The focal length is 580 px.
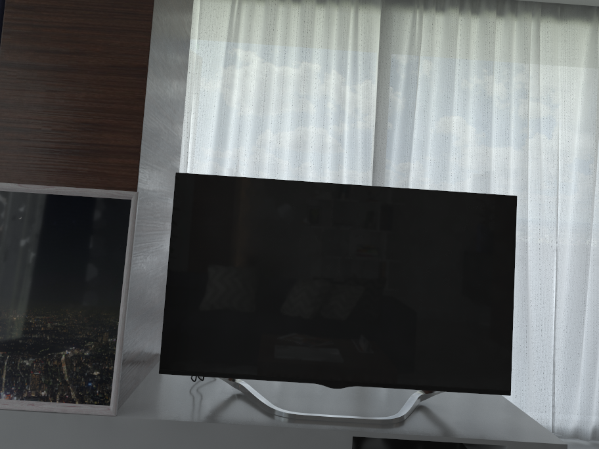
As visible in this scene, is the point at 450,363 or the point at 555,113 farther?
the point at 555,113

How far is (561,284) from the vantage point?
3479mm

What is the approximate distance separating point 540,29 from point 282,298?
2533mm

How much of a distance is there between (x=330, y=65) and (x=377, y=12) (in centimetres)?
45

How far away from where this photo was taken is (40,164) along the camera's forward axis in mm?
1884

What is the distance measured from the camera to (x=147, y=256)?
2.15 meters

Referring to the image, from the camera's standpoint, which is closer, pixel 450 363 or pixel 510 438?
pixel 510 438

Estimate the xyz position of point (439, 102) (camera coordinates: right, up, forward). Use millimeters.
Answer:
(840, 737, 3459)

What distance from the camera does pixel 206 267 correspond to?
2059mm

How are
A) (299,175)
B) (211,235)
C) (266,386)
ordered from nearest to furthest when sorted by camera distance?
(211,235)
(266,386)
(299,175)

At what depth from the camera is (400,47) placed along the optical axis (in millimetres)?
3444

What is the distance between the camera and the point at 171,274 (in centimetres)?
205

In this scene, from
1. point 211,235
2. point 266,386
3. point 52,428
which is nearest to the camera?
point 52,428

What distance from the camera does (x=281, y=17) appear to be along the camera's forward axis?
345 centimetres

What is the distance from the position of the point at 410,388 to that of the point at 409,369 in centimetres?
6

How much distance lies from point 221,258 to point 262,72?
1.68 meters

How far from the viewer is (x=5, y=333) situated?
185 centimetres

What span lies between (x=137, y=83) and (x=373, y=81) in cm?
188

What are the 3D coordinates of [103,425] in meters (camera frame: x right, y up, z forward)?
(-0.61, -0.62, 1.84)

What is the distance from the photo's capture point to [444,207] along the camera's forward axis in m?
2.10

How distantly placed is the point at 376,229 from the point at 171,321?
0.79 m

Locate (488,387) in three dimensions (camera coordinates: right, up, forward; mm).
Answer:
(661, -568, 2104)
